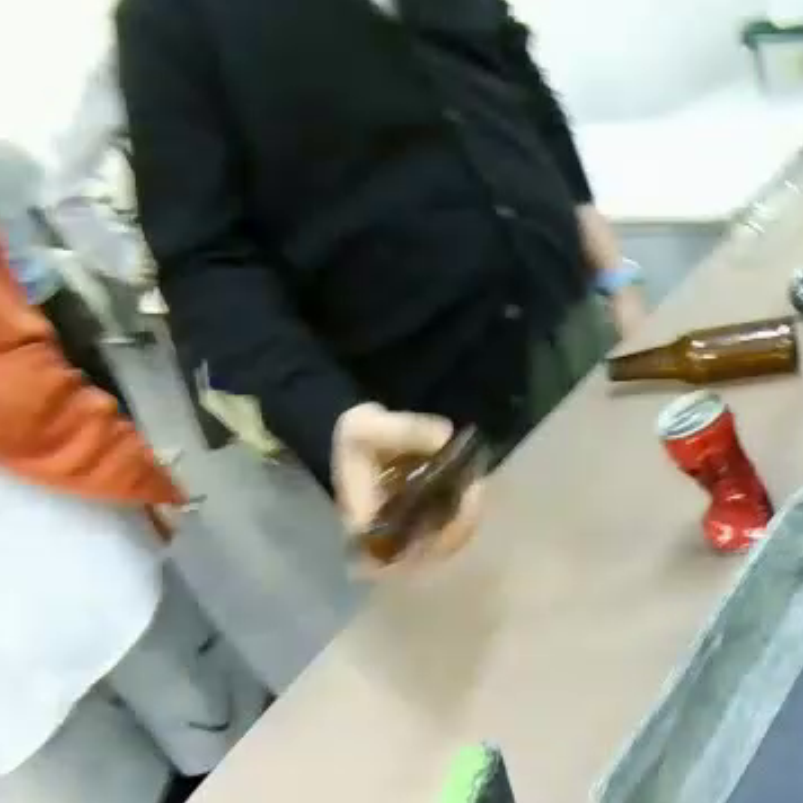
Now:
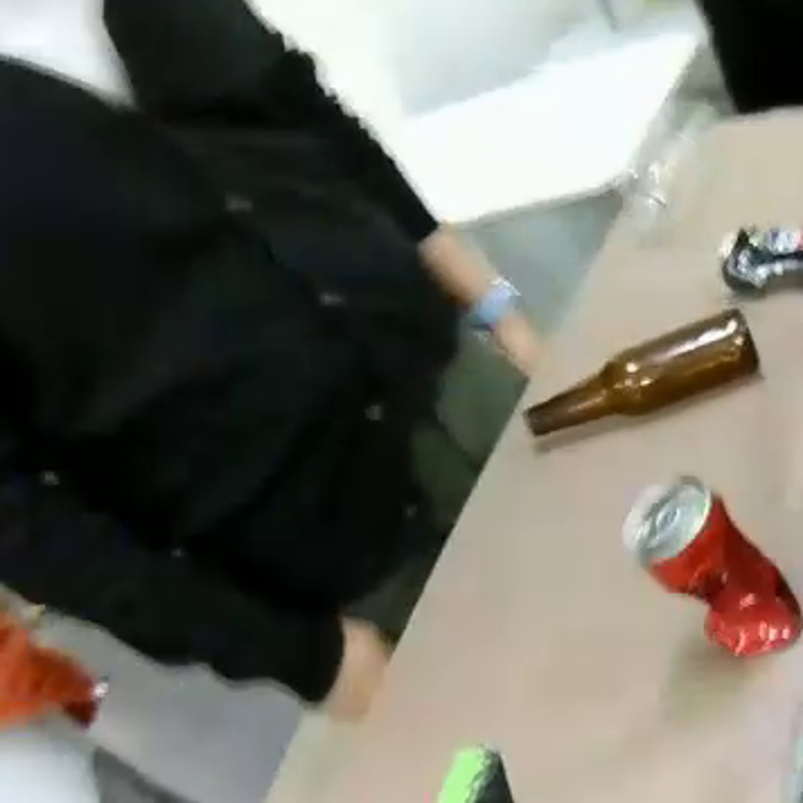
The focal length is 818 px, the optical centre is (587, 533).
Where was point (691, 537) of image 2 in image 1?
[702, 427]
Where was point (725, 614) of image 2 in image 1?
[718, 506]
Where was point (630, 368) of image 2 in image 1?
[697, 344]
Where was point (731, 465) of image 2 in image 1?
[758, 428]
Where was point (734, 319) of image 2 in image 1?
[786, 325]
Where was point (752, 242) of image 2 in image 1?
out of view
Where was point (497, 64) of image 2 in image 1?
[656, 98]
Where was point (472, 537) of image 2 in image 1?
[540, 441]
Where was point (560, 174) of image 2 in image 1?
[685, 199]
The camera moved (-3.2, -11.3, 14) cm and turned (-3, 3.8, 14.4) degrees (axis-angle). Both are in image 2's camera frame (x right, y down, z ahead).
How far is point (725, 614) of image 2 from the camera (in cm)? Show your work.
Same point in image 1: (718, 506)
Lens distortion: small
Without the rotation = (718, 506) rotated by (3, -3.8, -14.4) degrees = (648, 439)
Shift in y = 439 - 614 = -175 px
Pixels from centre = 439 - 533 = -94 px
Depth = (focal length × move down - pixels from centre × move ahead) / shift = (818 × (-11.3) - (-94) × 14) / (-175) = (-9243.4 - (-1316)) / (-175) = -7927.4 / (-175) = 45.3 cm
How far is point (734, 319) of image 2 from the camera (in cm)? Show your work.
Same point in image 1: (786, 325)
Lens distortion: too large to triangulate
Depth ≈ 61.2 cm
